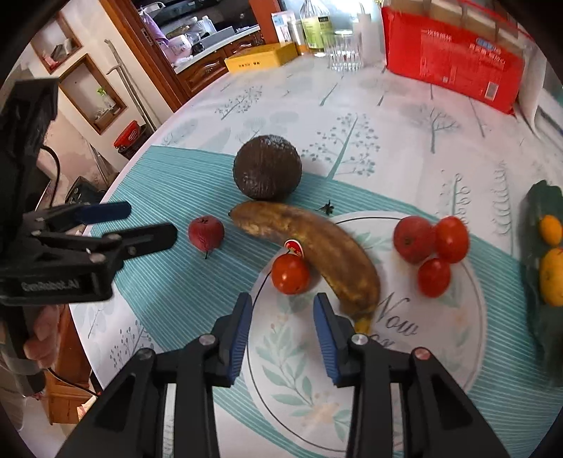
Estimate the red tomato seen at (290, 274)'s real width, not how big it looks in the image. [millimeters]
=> 29mm
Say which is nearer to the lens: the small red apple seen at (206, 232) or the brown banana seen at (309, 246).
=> the brown banana
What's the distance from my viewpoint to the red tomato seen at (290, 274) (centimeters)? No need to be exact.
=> 15cm
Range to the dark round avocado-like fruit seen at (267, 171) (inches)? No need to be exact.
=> 6in
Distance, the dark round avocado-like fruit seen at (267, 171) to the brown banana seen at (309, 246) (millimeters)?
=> 69mm
